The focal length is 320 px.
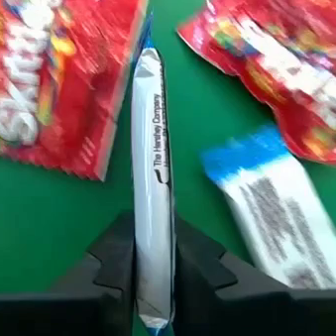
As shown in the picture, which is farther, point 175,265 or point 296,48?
point 296,48

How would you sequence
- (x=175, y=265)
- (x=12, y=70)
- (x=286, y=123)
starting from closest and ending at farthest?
(x=175, y=265) → (x=12, y=70) → (x=286, y=123)

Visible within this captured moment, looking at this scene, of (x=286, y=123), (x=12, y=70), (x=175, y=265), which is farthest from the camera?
(x=286, y=123)

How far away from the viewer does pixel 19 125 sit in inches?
4.02

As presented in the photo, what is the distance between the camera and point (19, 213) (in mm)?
100

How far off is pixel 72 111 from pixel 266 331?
0.09m

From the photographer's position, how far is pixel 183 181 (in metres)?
0.12

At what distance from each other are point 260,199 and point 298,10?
69 millimetres

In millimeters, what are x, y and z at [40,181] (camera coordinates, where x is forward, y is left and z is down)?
(104, 43, 5)

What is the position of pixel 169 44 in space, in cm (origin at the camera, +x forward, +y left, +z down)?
(12.6, 0.0, -4.8)

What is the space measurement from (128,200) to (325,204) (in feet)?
0.24

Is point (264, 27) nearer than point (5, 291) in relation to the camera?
No

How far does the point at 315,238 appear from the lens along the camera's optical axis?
11.6 cm

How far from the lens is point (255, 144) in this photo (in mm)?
122

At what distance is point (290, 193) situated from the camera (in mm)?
118

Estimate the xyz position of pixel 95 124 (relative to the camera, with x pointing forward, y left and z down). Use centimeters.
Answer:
(10.9, 2.5, -1.5)

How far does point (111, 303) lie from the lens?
0.03m

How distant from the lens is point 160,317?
7.8 cm

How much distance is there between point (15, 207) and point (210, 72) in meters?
0.09

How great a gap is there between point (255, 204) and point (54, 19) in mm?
96

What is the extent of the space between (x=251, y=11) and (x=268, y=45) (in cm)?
1.4

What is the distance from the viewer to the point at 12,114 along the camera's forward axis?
0.335ft

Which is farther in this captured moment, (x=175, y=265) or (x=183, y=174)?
(x=183, y=174)
